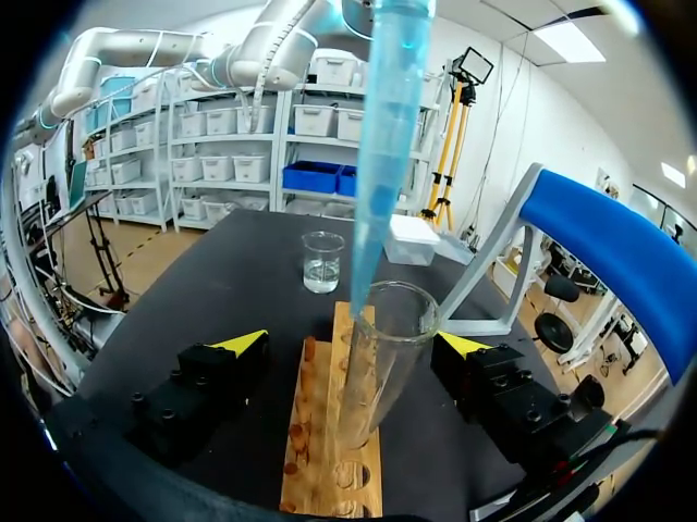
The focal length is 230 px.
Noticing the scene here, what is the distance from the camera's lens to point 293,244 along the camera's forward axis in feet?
1.63

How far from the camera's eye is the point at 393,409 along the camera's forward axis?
207mm

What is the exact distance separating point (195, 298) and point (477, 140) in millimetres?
2582

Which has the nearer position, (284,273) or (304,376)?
(304,376)

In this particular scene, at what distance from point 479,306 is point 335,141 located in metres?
1.49

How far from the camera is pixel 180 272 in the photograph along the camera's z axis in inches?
13.37

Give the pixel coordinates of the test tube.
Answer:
(381, 349)

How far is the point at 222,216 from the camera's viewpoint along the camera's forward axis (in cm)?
179.9

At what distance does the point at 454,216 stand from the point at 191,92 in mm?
2956

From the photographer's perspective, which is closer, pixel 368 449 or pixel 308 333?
pixel 368 449

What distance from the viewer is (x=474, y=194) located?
2.23 m

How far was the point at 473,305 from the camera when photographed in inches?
15.32

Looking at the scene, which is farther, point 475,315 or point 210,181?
point 210,181

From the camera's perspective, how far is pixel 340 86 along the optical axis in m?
1.32

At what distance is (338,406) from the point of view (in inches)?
5.24

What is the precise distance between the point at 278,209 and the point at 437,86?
5.289 ft

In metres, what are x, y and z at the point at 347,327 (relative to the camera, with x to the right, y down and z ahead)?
(-0.005, 0.067, 0.201)

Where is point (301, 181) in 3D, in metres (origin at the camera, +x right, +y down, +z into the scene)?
(-0.390, -0.548, 1.636)
